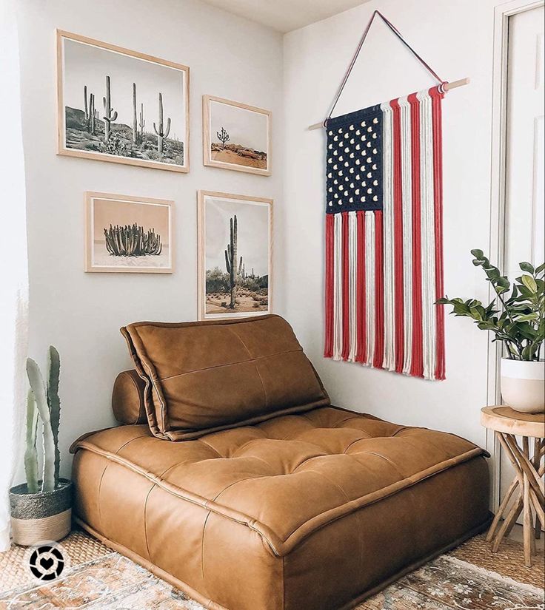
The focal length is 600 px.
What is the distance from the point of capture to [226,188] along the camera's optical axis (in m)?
2.70

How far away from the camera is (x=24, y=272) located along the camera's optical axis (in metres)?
2.00

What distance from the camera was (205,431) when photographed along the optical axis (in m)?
2.11

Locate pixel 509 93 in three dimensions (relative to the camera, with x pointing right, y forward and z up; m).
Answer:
(0.47, 1.18, 0.42)

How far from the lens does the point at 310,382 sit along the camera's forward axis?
249 cm

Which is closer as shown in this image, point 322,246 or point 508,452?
point 508,452

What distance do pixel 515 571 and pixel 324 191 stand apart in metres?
1.92

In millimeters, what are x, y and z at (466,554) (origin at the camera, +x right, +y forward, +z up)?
(587, 1816, -756)

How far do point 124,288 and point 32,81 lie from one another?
808mm

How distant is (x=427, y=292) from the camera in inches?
91.7

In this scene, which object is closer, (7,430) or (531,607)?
(531,607)

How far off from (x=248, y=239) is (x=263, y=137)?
0.50m

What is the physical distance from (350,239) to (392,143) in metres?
0.44

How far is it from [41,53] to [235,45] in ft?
3.00

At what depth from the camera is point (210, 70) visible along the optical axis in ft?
8.59

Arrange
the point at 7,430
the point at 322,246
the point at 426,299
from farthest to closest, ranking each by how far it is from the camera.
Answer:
1. the point at 322,246
2. the point at 426,299
3. the point at 7,430

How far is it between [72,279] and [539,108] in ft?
5.93

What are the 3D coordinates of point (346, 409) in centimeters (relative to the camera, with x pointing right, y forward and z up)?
(33, 270, -47)

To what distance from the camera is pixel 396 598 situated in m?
1.61

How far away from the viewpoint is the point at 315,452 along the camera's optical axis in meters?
1.92

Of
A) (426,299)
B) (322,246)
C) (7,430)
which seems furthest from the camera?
(322,246)

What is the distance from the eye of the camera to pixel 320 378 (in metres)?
2.78

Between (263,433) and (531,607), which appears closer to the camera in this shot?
(531,607)
